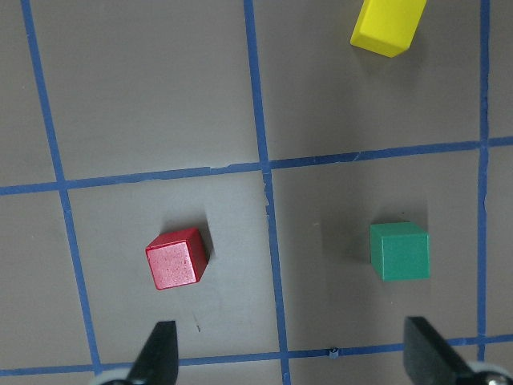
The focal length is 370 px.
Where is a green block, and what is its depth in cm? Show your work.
Position in the image: (399, 245)
Endpoints: (371, 252), (429, 249)
Apparent span = √((429 − 371)² + (252 − 249)²) = 58 px
Real span ≈ 6.0 cm
Depth = focal length × real span ÷ apparent span = 370 × 6.0 ÷ 58 = 38.3 cm
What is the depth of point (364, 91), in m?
0.404
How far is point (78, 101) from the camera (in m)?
0.419
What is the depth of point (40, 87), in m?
0.418
